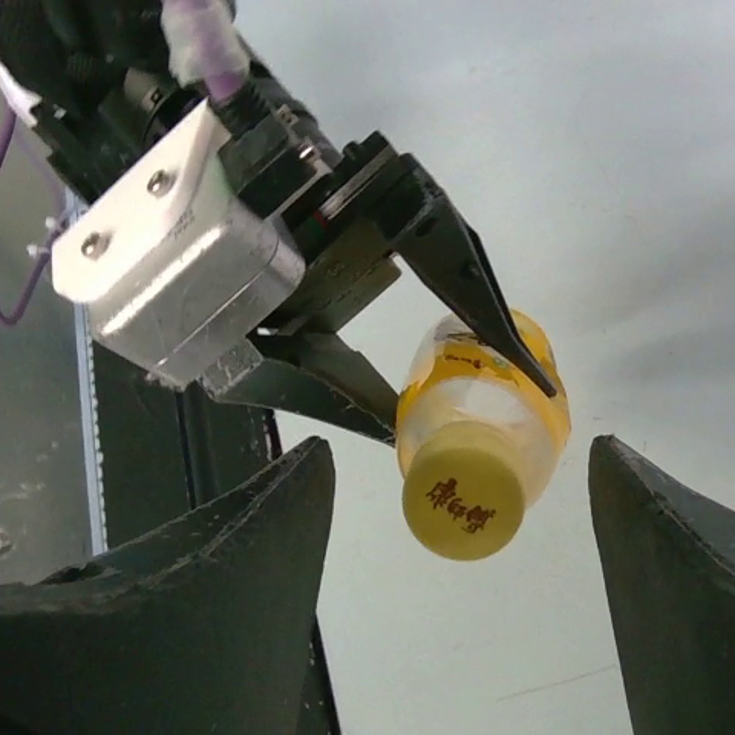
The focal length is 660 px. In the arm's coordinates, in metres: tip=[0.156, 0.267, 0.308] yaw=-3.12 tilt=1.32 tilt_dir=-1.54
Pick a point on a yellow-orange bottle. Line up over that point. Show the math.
Yellow-orange bottle: pixel (463, 516)
Where the gripper would land: (459, 452)
Offset right in the image ≈ 0.001 m
Offset up in the image ≈ -0.013 m
Image right, in the arm's axes = (cos(yaw), sin(yaw)) = (cos(-3.12), sin(-3.12)) = (-1.000, -0.022)
Image up, in the arm's axes = (-sin(yaw), cos(yaw)) = (0.022, -1.000)
Move = offset right × image right + offset up × image up = 0.001 × (-1.000, -0.022) + (-0.013) × (0.022, -1.000) = (-0.001, 0.013) m
Target = tip + move = (0.156, 0.267) + (-0.001, 0.013) = (0.155, 0.280) m
Length of the move = √((-0.001)² + 0.013²) = 0.013 m
Lined up already (within 0.02 m)? 0.013 < 0.02, so yes
